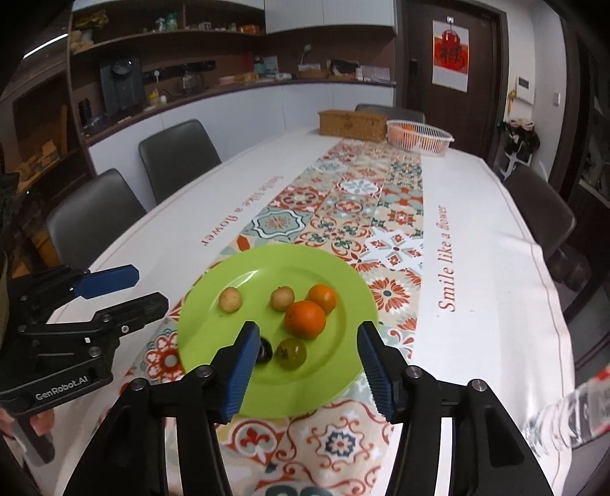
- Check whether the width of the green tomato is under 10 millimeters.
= No
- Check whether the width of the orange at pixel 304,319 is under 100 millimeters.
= Yes
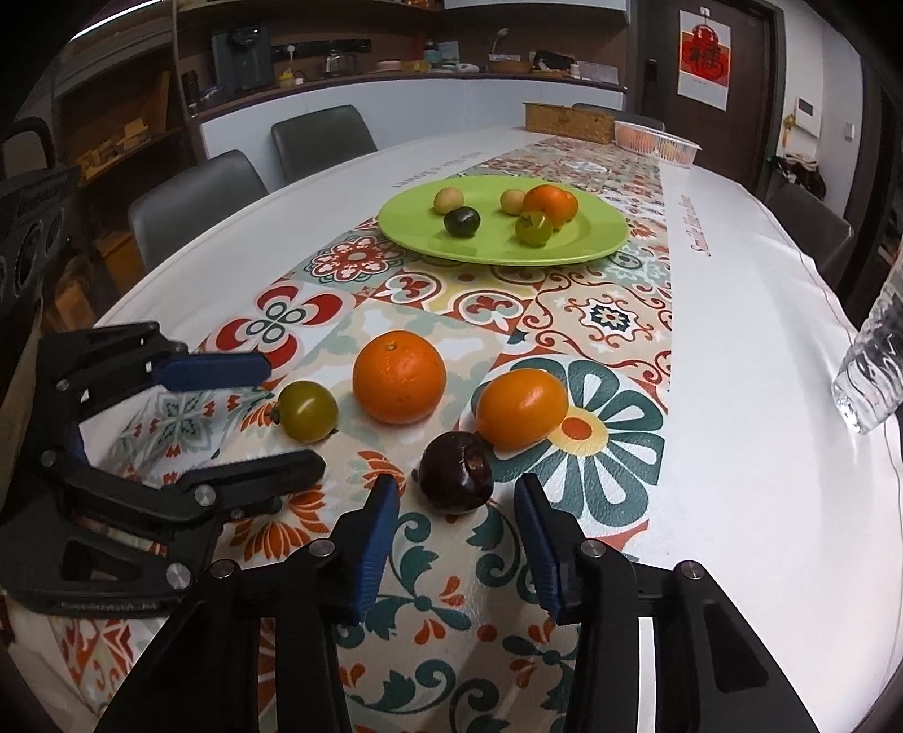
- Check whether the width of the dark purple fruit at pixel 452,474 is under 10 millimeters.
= No
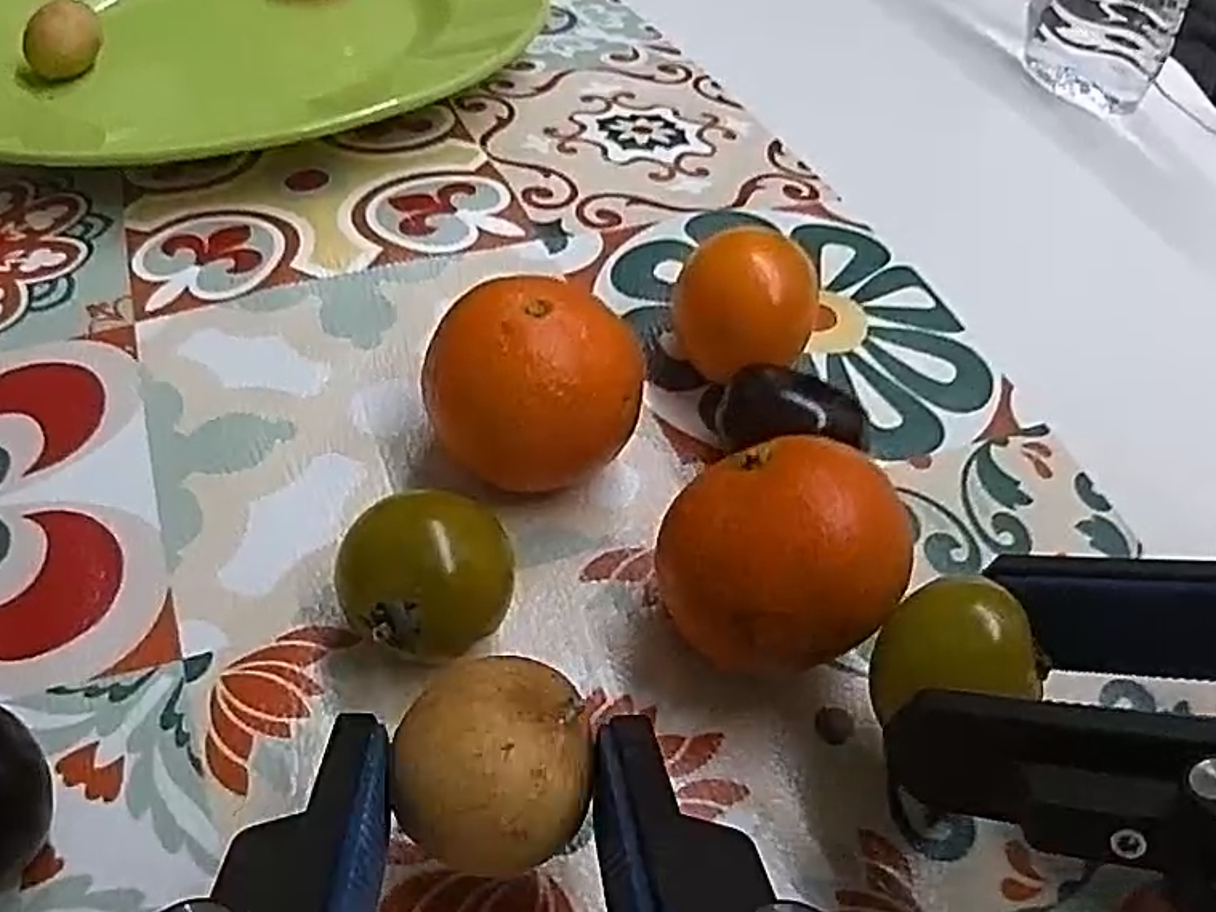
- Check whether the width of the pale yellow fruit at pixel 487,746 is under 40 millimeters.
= Yes
